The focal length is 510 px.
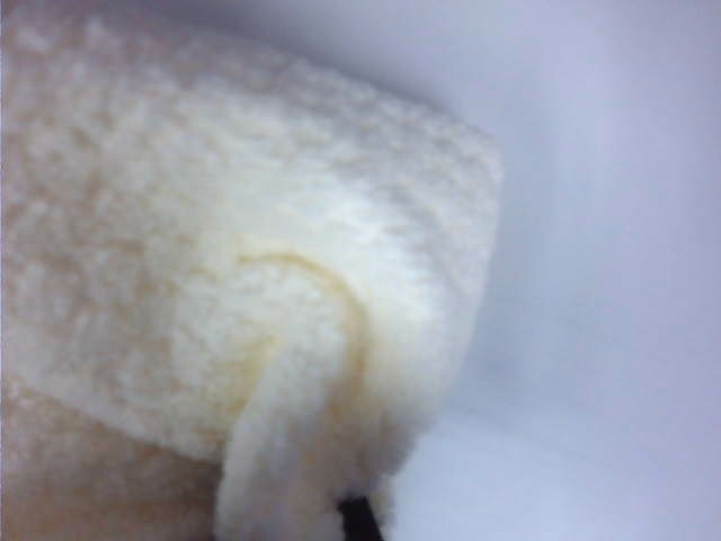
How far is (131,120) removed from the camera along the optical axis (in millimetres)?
120

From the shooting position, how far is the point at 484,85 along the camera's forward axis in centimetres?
13.7

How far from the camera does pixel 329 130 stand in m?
0.12

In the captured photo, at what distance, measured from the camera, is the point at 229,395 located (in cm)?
12.2

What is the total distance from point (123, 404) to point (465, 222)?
94 millimetres

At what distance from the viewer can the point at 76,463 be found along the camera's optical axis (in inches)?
4.85

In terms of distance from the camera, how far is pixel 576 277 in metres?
0.15

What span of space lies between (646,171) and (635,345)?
50 millimetres

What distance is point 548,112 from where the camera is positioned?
14.1cm

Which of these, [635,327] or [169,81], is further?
[635,327]

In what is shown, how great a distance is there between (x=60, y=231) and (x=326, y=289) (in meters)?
0.07

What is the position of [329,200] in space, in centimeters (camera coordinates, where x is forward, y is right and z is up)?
(12.1, -0.9, 1.6)

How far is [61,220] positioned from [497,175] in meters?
0.11

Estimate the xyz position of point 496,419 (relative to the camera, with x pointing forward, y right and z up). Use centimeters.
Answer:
(14.8, 3.7, -4.3)

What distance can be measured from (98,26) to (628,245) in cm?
14.9

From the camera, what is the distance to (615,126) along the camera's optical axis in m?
0.14

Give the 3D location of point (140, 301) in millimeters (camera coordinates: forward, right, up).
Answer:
(125, -55, -8)

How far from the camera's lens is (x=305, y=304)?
0.12 metres
